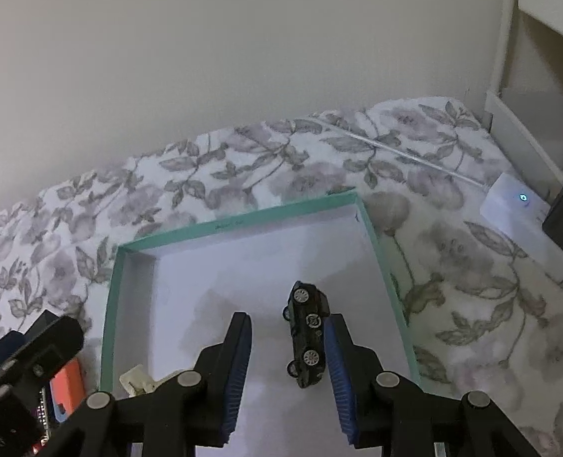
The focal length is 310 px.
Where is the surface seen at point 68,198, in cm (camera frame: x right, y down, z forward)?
(-32.8, -5.0, 38.9)

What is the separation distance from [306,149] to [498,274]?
24.1 cm

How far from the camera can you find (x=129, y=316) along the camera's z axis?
24.9 cm

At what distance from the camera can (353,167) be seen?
316 millimetres

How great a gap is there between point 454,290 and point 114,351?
28.8 cm

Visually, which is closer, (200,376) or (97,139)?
(200,376)

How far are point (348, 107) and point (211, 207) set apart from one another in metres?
0.228

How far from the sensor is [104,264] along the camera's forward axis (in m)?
0.297

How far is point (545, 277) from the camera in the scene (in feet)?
0.663

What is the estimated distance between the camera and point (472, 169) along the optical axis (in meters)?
0.289

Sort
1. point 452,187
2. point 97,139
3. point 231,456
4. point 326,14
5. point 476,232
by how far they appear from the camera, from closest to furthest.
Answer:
1. point 231,456
2. point 476,232
3. point 452,187
4. point 326,14
5. point 97,139

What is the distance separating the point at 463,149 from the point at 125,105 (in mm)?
443

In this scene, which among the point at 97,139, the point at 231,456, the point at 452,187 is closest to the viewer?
the point at 231,456

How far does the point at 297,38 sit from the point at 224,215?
23.5 cm

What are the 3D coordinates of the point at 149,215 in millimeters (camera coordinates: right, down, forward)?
(-150, -16, 327)

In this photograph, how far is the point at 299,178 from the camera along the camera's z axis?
31.6cm

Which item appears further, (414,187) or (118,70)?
(118,70)

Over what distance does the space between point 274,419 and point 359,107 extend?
0.374 metres

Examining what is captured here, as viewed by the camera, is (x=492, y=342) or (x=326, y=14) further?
(x=326, y=14)

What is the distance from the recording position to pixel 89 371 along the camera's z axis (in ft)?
0.740

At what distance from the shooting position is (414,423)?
5.5 centimetres

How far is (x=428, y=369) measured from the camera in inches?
7.36

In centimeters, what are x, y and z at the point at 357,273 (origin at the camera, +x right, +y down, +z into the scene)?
(6.2, 3.6, 24.2)
